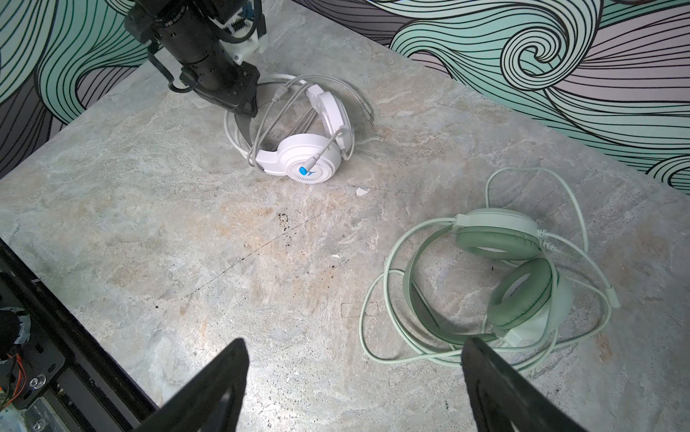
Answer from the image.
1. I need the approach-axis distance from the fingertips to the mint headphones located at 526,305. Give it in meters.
0.142 m forward.
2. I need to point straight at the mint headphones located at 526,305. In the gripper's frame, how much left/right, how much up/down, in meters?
It's 0.201 m right and 0.130 m down.
